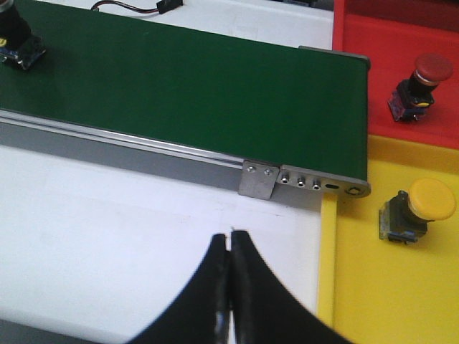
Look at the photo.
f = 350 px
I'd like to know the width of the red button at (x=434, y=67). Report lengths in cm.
3.6 cm
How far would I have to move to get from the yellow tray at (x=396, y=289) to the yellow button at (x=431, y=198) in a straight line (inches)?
3.7 in
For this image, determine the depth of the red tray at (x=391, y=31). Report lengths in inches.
20.2 in
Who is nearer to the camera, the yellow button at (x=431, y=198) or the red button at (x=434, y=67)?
the yellow button
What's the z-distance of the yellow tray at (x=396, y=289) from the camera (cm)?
33.0 cm
